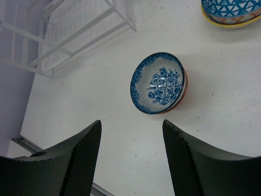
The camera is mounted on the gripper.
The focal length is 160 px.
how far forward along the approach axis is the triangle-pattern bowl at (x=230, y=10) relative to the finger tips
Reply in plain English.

233 millimeters forward.

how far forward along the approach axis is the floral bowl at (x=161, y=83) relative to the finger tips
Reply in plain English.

164 millimeters forward.

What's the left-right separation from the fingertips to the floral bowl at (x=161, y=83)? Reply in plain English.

From here, 59 millimeters right.

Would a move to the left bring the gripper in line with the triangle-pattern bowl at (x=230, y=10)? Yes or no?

no

